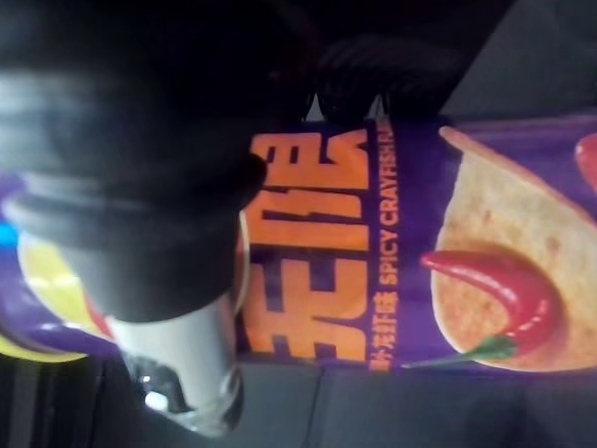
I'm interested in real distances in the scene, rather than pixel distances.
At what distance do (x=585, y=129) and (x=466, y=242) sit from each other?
0.144ft

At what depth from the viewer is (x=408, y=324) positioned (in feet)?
0.251

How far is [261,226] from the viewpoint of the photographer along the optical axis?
0.252 ft

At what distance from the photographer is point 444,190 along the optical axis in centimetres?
7.7

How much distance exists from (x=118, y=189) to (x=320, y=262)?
46 millimetres

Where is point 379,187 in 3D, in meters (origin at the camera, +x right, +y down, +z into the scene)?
(0.020, -0.009, 0.077)

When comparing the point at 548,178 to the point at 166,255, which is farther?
the point at 548,178

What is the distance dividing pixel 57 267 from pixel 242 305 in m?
0.051

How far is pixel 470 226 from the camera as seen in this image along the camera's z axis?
7.6cm

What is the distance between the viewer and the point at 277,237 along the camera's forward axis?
0.076 meters

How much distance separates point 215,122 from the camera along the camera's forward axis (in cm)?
5.0

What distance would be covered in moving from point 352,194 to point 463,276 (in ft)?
0.109

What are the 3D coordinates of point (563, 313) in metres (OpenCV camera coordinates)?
(0.063, 0.021, 0.073)

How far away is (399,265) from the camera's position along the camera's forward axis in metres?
0.075

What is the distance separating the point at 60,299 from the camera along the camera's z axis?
8.3 cm

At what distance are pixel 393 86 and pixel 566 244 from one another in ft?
0.184

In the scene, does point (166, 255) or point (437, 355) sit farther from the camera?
point (437, 355)

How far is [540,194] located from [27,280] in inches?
5.25

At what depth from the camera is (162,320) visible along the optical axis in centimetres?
6.2

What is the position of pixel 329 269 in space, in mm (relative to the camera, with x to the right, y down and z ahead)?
(8, 11, 75)
